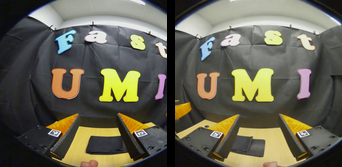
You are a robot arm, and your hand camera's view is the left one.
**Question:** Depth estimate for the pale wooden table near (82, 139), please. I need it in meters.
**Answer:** 0.455

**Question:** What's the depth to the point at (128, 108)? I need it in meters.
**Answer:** 0.512

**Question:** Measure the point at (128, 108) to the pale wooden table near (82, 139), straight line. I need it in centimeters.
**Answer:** 50.7

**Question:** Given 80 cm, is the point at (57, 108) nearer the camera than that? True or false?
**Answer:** True.

